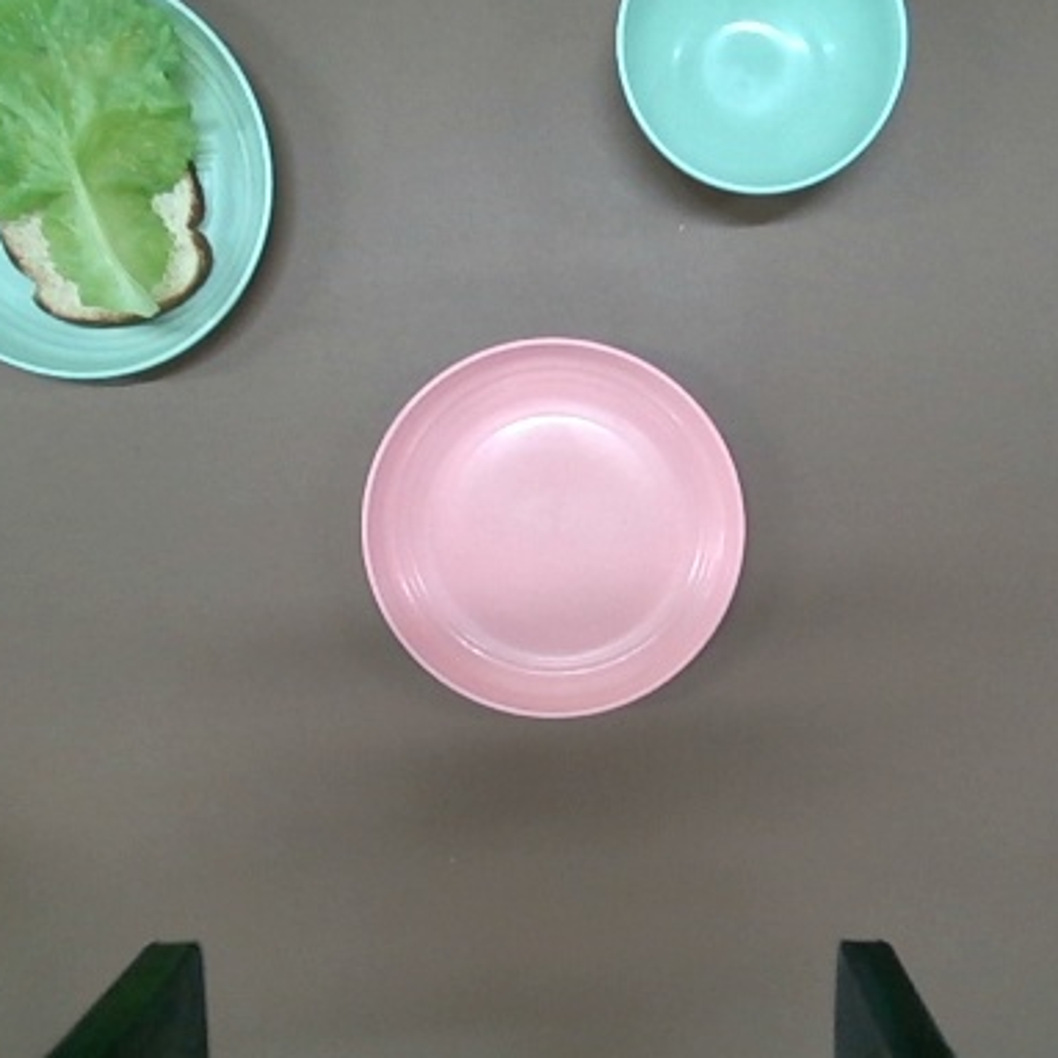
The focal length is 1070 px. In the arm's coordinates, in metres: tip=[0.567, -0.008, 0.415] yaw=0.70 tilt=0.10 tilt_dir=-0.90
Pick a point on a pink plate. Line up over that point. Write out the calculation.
Pink plate: pixel (556, 495)
Where the gripper would land: (574, 535)
Offset right in the picture ≈ -0.010 m
Offset up in the picture ≈ 0.021 m
Picture right, in the arm's axes = (cos(yaw), sin(yaw)) = (cos(0.70), sin(0.70)) = (0.765, 0.644)
Picture up, in the arm's axes = (-sin(yaw), cos(yaw)) = (-0.644, 0.765)
Move = offset right × picture right + offset up × picture up = -0.010 × (0.765, 0.644) + 0.021 × (-0.644, 0.765) = (-0.021, 0.010) m
New position = tip + move = (0.567, -0.008) + (-0.021, 0.010) = (0.546, 0.002) m
Distance to move = √((-0.021)² + 0.010²) = 0.023 m
Already lined up (within 0.02 m)? 0.023 ≥ 0.02, so no
